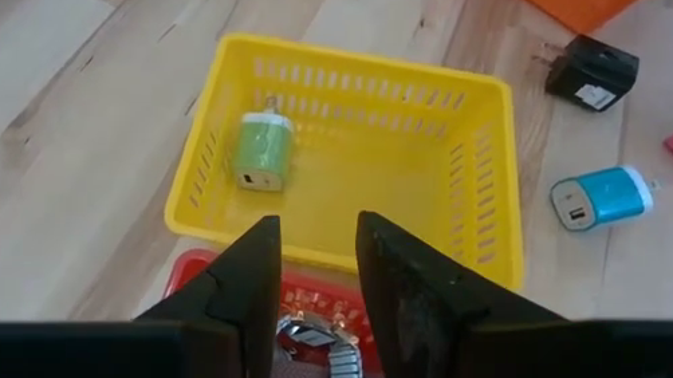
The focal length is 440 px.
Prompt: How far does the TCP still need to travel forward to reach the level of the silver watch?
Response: About 56 mm.

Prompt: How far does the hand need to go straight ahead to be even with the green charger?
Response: About 120 mm.

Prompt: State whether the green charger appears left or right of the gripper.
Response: Left.

